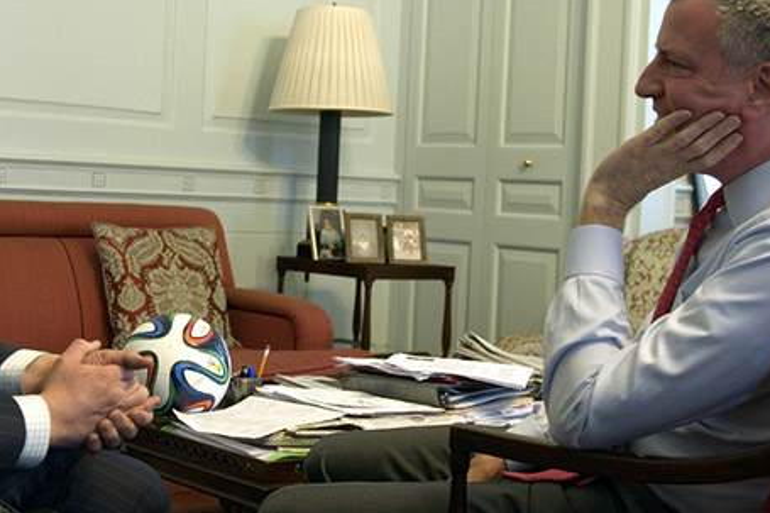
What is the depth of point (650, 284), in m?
3.777
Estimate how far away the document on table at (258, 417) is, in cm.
205.5
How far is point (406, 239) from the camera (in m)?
4.633
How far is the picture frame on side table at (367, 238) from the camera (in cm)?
457.8
